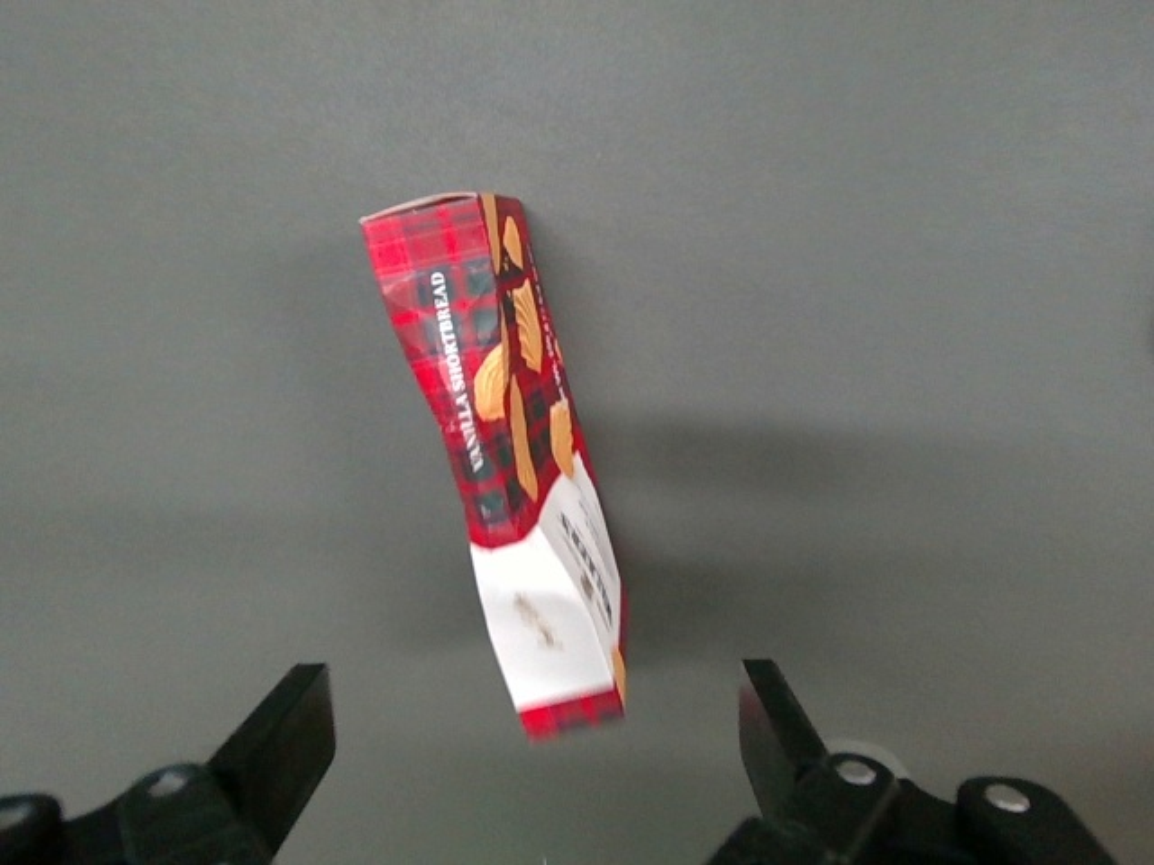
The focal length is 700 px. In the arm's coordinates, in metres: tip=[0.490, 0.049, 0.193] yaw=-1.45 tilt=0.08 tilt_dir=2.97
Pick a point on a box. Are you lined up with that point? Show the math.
Box: pixel (514, 460)
Going straight down, the gripper lands at: (559, 485)
Error right in the image: about -0.015 m
Error up in the image: about 0.020 m
Image right, in the arm's axes = (cos(yaw), sin(yaw)) = (cos(-1.45), sin(-1.45)) = (0.121, -0.993)
Image up, in the arm's axes = (-sin(yaw), cos(yaw)) = (0.993, 0.121)
Move = error right * image right + error up * image up = -0.015 * (0.121, -0.993) + 0.020 * (0.993, 0.121) = (0.018, 0.017) m
Target = tip + move = (0.490, 0.049) + (0.018, 0.017) = (0.508, 0.066) m
Distance to move = sqrt(0.018^2 + 0.017^2) = 0.025 m
Lined up (within 0.02 m)? 0.025 >= 0.02, so no
